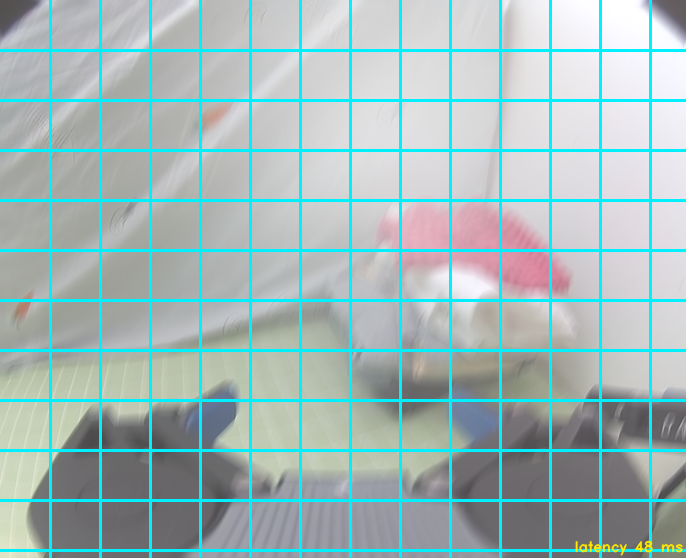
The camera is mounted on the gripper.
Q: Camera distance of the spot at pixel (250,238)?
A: About 0.541 meters
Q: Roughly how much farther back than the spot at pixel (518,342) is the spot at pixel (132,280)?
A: About 0.145 meters
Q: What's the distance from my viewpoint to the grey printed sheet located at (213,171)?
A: About 0.457 meters
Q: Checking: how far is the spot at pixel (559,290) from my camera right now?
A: About 0.420 meters
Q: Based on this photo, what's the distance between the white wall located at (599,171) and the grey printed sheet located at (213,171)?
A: About 0.680 meters
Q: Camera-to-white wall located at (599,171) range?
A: About 0.404 meters
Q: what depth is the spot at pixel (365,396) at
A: About 0.496 meters
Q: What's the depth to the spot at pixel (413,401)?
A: About 0.454 meters
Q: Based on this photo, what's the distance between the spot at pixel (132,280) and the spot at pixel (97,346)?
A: About 0.161 meters
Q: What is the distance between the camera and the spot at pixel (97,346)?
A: About 0.502 meters
